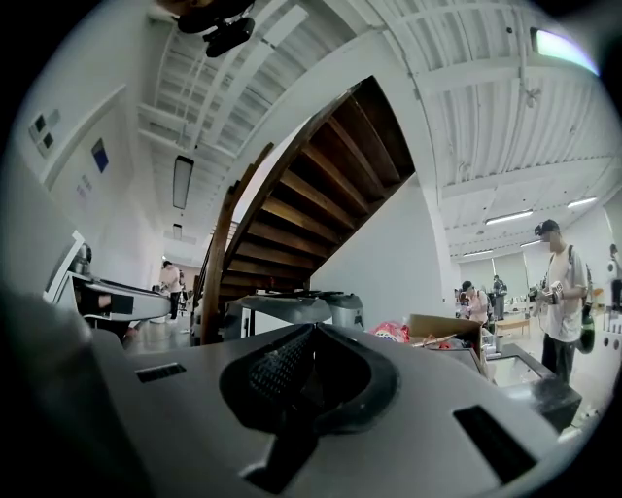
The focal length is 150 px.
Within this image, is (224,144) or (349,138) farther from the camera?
(224,144)

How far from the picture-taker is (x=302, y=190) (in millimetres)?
1278

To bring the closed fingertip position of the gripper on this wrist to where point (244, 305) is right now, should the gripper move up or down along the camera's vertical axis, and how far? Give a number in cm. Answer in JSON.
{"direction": "down", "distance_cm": 30.3}

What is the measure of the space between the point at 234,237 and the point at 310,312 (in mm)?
1113

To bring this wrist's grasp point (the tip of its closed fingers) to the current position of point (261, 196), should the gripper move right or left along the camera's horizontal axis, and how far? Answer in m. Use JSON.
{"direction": "left", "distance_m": 0.439}

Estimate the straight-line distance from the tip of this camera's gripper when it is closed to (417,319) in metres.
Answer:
1.26

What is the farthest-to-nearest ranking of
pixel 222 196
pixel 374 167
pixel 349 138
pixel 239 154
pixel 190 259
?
1. pixel 190 259
2. pixel 222 196
3. pixel 374 167
4. pixel 239 154
5. pixel 349 138

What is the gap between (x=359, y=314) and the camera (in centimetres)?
139.5

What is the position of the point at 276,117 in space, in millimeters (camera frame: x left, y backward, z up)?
(320, -957, 1075)

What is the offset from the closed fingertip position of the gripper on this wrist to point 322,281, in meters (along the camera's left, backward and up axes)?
(-0.109, -2.087, -0.456)

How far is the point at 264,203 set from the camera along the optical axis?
123.1 cm

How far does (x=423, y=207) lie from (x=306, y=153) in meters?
1.47

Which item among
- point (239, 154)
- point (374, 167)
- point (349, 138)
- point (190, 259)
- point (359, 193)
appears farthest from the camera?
point (190, 259)

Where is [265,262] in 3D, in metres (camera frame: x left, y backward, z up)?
(0.649, -1.867, -0.186)

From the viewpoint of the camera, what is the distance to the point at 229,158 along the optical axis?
5.237 feet

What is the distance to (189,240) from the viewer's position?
4.02 metres

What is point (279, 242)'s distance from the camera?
1.58m

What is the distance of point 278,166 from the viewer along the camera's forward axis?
108.8cm

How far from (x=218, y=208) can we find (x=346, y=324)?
3024mm

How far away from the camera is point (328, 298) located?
140.4cm

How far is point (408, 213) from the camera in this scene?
5.252 feet

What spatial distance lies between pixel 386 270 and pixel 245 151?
2043 millimetres

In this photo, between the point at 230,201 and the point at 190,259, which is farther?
the point at 190,259

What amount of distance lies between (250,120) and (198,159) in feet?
3.29

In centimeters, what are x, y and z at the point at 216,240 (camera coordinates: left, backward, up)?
(116.6, -154.3, 8.5)

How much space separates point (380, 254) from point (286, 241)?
1.14 meters

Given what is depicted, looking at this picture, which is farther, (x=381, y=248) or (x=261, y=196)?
(x=381, y=248)
